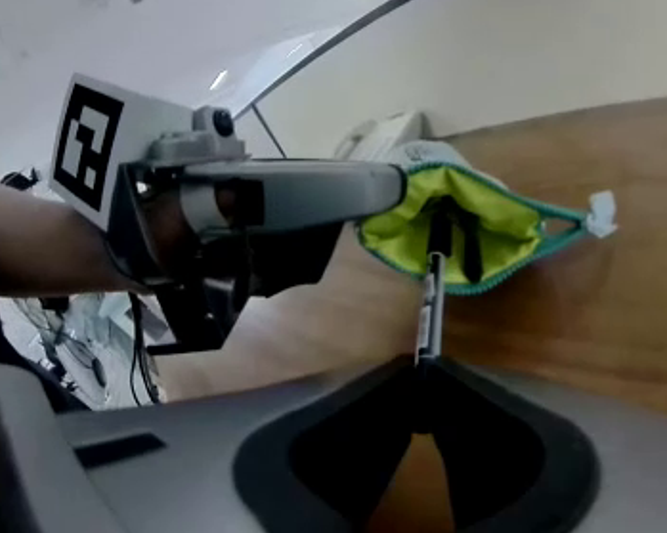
In this picture, how far from the camera is point (x=337, y=58)?
1. 521 mm
2. 371 mm
3. 264 mm
4. 731 mm
-> 1. 521 mm
How much distance separates the camera from the pen at (x=430, y=277)?
1. 126 mm
2. 270 mm
3. 1233 mm
4. 577 mm
-> 1. 126 mm
Measure the straight-line distance from the pen at (x=430, y=277) to point (x=216, y=33).
1. 4470 mm
2. 7803 mm
3. 13623 mm
-> 1. 4470 mm
What's the range from the camera to point (x=408, y=203)?
1. 69 mm
2. 143 mm
3. 294 mm
4. 605 mm
-> 2. 143 mm
